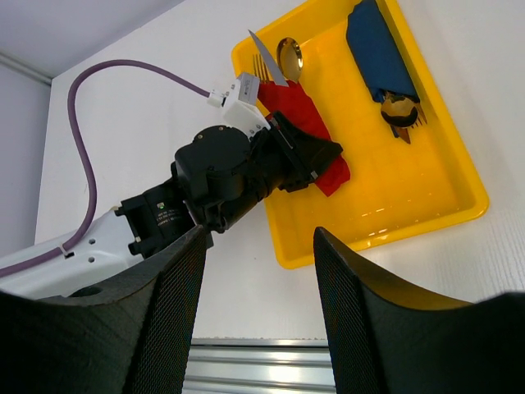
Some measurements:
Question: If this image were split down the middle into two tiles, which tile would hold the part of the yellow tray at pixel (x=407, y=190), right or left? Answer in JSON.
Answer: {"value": "right"}

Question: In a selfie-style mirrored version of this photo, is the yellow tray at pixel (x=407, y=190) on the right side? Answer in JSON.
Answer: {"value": "no"}

